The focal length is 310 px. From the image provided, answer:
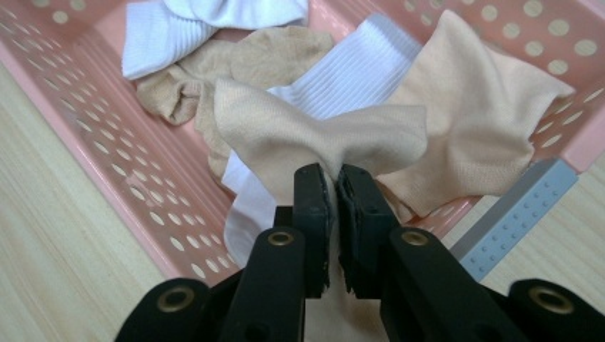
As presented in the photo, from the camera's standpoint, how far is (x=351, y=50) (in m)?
0.204

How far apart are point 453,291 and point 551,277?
0.188 meters

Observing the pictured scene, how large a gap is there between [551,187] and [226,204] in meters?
0.168

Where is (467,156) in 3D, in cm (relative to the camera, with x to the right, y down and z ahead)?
(8.2, -0.7, 15.3)

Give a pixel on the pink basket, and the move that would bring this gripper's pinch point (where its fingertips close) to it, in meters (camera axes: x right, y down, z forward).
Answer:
(136, 177), offset (-0.089, -0.003, 0.038)

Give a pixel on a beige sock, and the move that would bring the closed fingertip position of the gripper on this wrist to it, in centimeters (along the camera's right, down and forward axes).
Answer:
(314, 140), offset (-0.4, -1.7, -0.3)

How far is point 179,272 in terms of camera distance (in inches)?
4.57

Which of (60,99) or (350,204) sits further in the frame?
(60,99)

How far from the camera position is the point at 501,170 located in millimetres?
141

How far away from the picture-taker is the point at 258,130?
0.365 ft

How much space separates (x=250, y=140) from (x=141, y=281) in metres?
0.143

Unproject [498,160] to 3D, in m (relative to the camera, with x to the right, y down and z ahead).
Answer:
(0.091, -0.005, 0.143)

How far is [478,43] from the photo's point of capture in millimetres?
157

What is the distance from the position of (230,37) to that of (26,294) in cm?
21.9

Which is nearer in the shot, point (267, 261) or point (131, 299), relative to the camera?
point (267, 261)

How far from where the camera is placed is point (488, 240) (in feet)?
0.376

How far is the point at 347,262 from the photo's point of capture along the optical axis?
84mm

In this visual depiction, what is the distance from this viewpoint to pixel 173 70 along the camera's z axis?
208 mm

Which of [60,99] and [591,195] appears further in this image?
[591,195]
